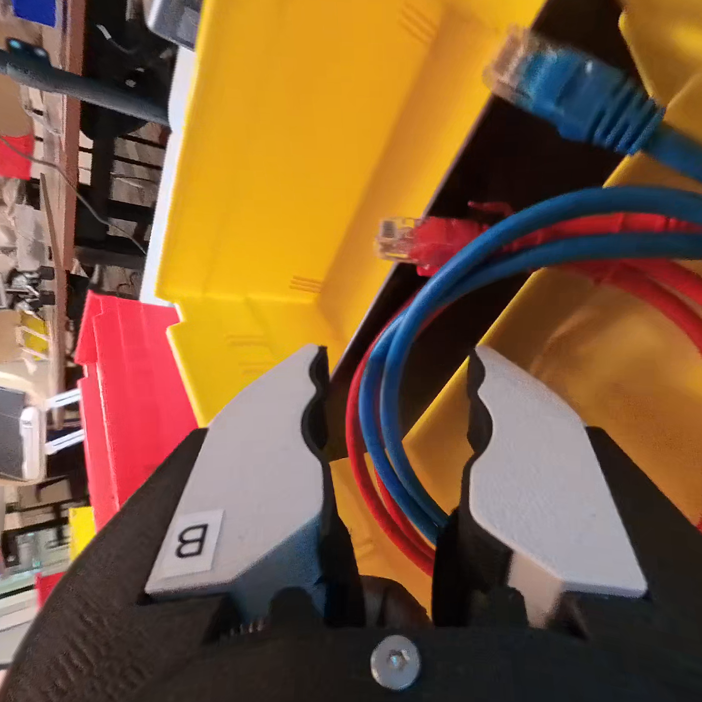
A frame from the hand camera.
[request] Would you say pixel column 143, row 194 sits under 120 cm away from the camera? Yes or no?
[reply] No.
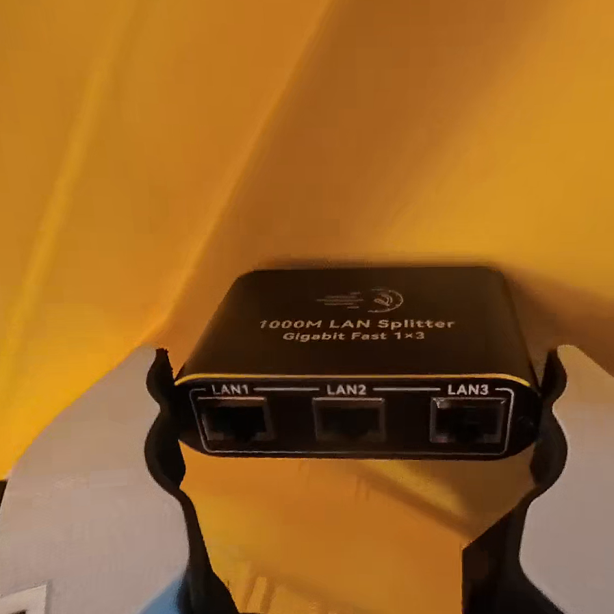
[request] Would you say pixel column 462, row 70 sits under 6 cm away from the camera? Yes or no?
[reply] No.
